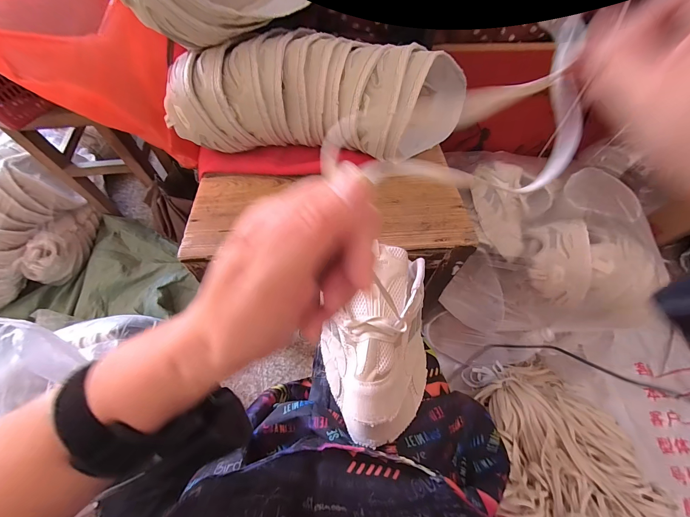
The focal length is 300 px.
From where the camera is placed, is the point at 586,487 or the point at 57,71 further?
the point at 586,487

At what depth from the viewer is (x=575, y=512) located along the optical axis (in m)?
0.51

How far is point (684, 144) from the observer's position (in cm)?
13.8

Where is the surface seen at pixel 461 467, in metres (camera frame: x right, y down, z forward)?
(0.140, 0.251, 0.355)

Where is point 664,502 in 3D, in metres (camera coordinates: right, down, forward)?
(0.558, 0.428, 0.519)

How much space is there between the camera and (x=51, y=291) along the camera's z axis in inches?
33.29

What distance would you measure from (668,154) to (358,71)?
0.34m

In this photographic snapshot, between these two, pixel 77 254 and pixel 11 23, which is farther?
pixel 77 254

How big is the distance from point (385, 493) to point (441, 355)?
566 mm

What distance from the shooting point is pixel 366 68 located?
0.39 m

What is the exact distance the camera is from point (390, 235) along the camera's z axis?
1.421 ft

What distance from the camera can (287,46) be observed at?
0.39 metres

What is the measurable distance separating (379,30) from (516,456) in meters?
0.82

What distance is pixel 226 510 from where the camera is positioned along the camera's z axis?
0.638ft

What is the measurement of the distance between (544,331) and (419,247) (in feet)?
1.26

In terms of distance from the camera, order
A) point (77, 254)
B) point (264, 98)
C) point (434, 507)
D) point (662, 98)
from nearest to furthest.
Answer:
point (662, 98), point (434, 507), point (264, 98), point (77, 254)

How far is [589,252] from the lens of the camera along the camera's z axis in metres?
0.50

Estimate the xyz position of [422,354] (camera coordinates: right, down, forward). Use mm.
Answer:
(103, 127, 393)

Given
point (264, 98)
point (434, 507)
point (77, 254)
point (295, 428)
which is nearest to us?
point (434, 507)

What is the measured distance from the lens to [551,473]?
0.55 meters

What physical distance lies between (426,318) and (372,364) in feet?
1.52

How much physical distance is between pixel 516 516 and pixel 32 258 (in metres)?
1.23
